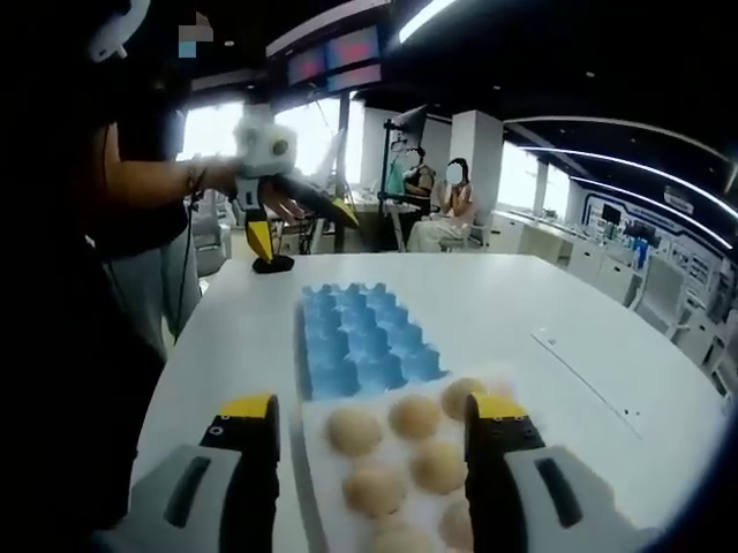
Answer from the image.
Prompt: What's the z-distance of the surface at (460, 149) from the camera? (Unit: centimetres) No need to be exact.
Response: Looks like 377 centimetres.

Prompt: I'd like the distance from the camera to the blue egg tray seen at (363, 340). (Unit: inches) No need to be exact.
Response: Roughly 11 inches.

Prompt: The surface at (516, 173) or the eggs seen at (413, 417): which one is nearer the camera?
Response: That would be the eggs seen at (413, 417).

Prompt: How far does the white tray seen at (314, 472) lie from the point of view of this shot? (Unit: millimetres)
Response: About 130 millimetres.

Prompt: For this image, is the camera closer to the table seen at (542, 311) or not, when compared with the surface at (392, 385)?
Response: no

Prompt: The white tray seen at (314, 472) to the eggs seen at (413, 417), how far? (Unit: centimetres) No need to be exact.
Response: Around 9 centimetres.

